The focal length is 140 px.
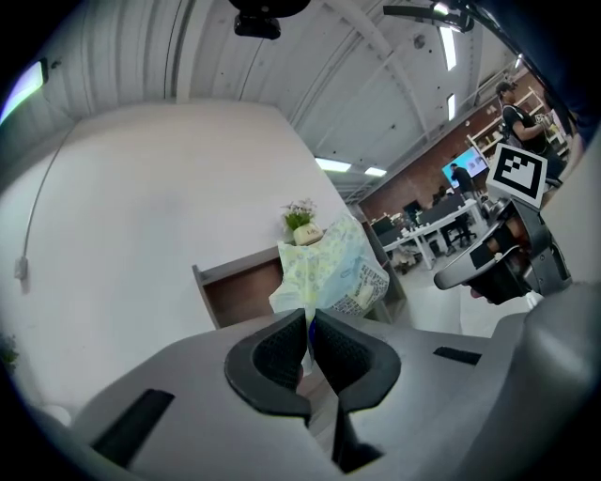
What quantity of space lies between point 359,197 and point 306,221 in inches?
202.36

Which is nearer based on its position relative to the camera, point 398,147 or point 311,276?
point 311,276

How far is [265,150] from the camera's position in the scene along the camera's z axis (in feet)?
2.71

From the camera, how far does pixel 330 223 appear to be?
0.83 meters

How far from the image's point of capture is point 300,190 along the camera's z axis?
823mm

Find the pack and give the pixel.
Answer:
(331, 270)

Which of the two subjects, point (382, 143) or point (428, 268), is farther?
point (382, 143)

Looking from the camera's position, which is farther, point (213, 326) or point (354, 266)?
point (213, 326)

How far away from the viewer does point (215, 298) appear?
413mm

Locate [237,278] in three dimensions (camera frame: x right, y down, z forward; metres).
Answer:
(-0.238, 0.136, 0.474)

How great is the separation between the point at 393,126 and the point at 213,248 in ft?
12.63

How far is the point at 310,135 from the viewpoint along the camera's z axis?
1905 millimetres

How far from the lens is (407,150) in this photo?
3.40 m

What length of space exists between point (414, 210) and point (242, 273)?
5.42 meters

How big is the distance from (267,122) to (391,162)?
4364 millimetres

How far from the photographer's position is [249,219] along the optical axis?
0.59 m

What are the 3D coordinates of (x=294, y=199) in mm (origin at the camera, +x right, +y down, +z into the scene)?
(-49, -230, 771)

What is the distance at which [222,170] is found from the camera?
0.61 m
